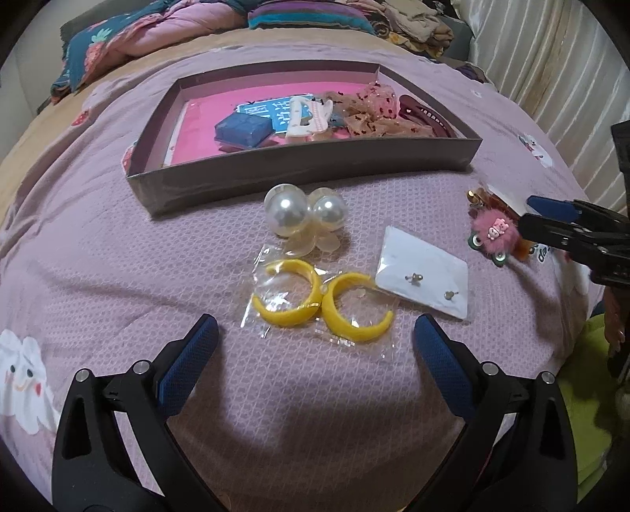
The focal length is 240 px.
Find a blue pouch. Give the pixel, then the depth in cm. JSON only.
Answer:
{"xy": [244, 129], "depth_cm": 16.6}

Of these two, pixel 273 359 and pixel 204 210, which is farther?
pixel 204 210

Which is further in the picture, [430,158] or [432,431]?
[430,158]

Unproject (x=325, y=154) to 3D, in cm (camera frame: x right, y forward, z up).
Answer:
(0.7, 15.1, 6.3)

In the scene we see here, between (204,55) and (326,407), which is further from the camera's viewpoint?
(204,55)

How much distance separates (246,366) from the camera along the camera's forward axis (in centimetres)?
10.4

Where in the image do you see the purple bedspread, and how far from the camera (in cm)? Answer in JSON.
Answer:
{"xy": [118, 251], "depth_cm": 12.9}

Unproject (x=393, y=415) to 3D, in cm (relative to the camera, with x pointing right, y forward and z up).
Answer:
(3.9, 9.4, -8.0)

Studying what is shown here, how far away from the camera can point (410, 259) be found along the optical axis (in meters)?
0.128

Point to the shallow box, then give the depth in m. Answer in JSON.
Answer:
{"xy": [299, 173], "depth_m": 0.158}

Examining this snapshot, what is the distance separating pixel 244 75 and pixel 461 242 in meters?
0.326

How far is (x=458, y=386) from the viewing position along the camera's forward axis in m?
0.064

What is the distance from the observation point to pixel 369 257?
5.56 inches

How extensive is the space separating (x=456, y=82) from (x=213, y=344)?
684 millimetres

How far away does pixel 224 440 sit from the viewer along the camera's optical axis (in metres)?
0.082

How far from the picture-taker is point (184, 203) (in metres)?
0.148

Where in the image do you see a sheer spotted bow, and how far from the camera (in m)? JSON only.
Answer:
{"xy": [369, 110], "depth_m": 0.199}

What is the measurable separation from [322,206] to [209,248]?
0.233ft

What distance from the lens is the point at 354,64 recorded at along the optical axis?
0.928ft

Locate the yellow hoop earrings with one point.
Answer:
[318, 303]

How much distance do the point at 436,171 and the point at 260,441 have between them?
0.238 m

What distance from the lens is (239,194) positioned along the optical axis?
0.159m
